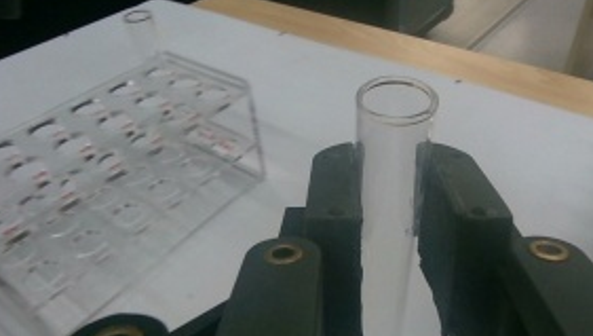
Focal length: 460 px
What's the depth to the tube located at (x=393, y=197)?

3.4 inches

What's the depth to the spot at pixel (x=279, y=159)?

13.1 inches

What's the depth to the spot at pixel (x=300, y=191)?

11.9 inches

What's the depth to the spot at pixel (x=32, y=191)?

8.8 inches

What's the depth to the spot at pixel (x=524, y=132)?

12.9 inches

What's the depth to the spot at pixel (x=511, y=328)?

2.8 inches

